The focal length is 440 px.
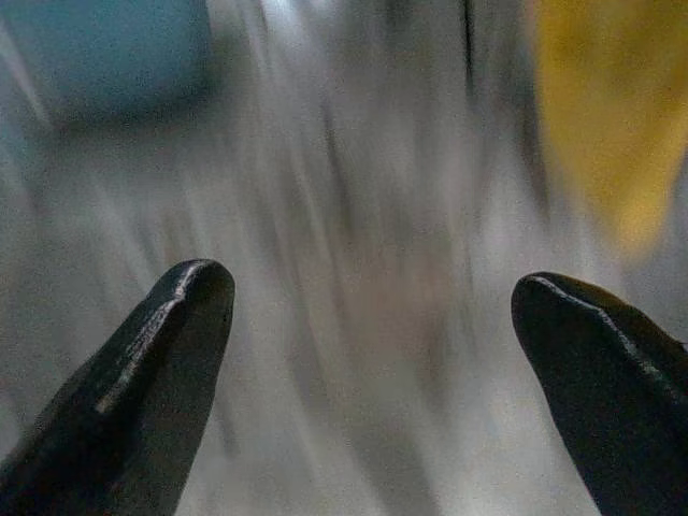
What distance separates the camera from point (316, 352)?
2.746ft

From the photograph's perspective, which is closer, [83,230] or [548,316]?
[548,316]

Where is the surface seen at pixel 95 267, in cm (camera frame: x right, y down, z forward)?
(-49.4, 1.7, 85.0)

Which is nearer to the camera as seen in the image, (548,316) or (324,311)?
(548,316)

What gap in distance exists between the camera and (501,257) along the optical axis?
2.702 feet

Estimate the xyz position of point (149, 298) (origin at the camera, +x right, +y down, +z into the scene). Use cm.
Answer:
(-3.4, 0.7, 7.4)

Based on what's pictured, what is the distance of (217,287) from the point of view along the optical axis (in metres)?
0.092

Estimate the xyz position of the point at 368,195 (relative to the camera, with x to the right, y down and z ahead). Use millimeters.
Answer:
(40, -123, 848)

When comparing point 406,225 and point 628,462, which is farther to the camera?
point 406,225

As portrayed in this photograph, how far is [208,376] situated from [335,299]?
0.768 m

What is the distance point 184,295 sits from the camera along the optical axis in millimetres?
77

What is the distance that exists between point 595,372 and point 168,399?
0.071 m

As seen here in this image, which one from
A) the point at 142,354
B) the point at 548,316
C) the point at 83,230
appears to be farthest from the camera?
the point at 83,230

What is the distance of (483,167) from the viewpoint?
828mm

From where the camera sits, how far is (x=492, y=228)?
796 mm

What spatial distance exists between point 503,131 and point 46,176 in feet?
2.739

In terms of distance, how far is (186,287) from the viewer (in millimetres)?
80

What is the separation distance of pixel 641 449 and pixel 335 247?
781 mm

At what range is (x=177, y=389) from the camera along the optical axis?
0.237ft

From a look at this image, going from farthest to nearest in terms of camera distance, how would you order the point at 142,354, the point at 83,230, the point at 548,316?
the point at 83,230 > the point at 548,316 > the point at 142,354

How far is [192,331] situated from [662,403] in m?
0.073

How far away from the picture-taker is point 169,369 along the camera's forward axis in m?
0.068

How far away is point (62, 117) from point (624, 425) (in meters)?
0.942
